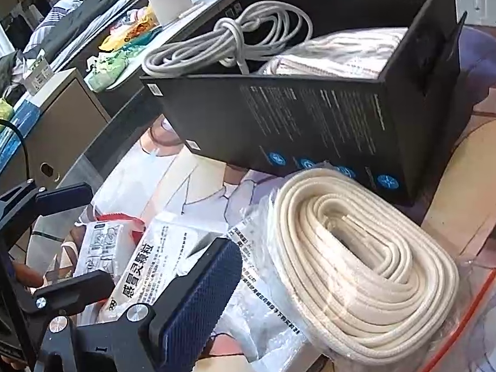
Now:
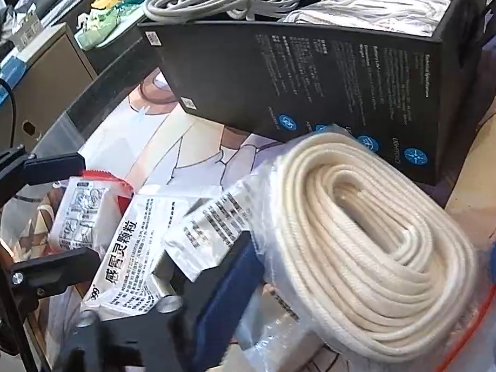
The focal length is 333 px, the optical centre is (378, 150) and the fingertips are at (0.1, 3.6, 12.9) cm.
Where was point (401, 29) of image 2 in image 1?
[365, 67]
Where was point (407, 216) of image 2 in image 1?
[387, 235]
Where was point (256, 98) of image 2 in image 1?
[250, 138]
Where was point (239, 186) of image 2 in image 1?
[244, 221]
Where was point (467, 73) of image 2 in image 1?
[435, 98]
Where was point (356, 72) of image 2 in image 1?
[323, 113]
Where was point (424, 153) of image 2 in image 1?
[395, 178]
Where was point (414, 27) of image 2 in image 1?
[379, 62]
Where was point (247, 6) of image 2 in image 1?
[235, 54]
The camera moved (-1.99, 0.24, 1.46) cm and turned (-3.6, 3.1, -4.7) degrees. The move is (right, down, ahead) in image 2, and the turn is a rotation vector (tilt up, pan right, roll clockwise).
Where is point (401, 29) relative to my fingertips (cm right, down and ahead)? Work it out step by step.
In image 1: (365, 67)
Lens distortion: small
With the camera's turn undone = (365, 67) rotated by (3.6, -3.1, 4.7) degrees = (354, 43)
Disparity in x = 354 - 401 = -47 px
Pixels from centre = 354 - 378 = -24 px
Depth = (focal length * move right - pixels from centre * move ahead) / disparity = (333 * (-1.99) - (-24) * 1.46) / (-47) = (-662.67 - (-35.04)) / (-47) = -627.63 / (-47) = 13.4 cm
Right of the camera: about 0.9 cm
Down from the camera: about -5.1 cm
From the fingertips = (right, down, depth) - fingertips = (0.9, -5.1, 13.4) - (0.1, 3.6, 12.9) = (0.8, -8.7, 0.5) cm
Between the fingers? no
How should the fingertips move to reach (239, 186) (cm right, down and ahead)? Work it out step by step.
In image 1: (244, 221)
Lens distortion: too large to triangulate
Depth by eye: about 12.6 cm
Right of the camera: about -5.7 cm
Down from the camera: about 1.5 cm
From the fingertips = (right, down, depth) - fingertips = (-5.7, 1.5, 12.6) - (0.1, 3.6, 12.9) = (-5.8, -2.1, -0.3) cm
Between the fingers? no
